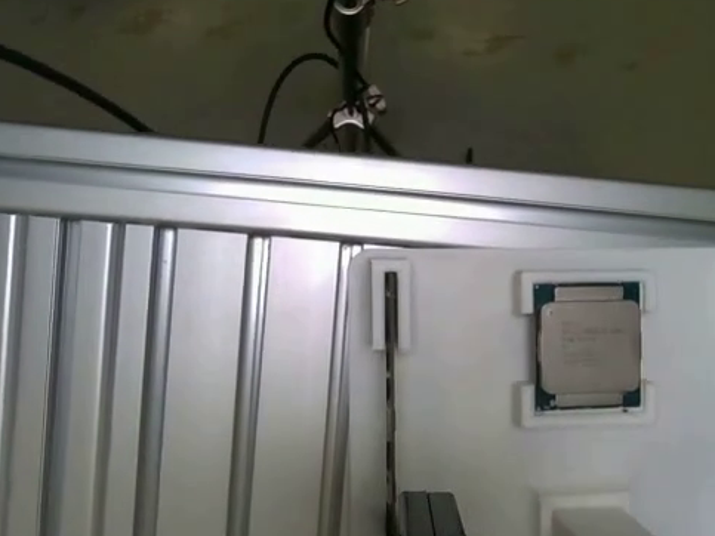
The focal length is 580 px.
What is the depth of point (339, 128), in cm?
72.7
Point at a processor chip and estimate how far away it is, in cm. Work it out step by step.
Position in the image: (588, 322)
Edges: (587, 285), (589, 408)
Apparent span = √((589 − 587)² + (408 − 285)²) = 123 px
Actual span ≈ 5.1 cm
Distance from the camera = focal length × actual span / apparent span = 580 × 5.1 / 123 = 24.0 cm
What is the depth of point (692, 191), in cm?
25.9
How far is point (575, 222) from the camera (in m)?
0.261
